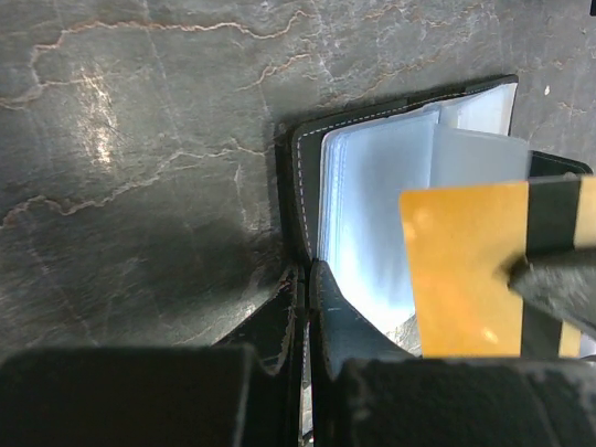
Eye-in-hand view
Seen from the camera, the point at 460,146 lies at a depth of 0.18 m.
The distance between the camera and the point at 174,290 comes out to 0.12 m.
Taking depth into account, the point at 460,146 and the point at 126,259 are 0.14 m apart.
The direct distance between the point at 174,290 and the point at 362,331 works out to 0.06 m.
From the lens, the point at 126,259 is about 0.11 m away.
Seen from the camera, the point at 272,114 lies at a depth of 0.13 m.
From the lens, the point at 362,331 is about 0.09 m away.
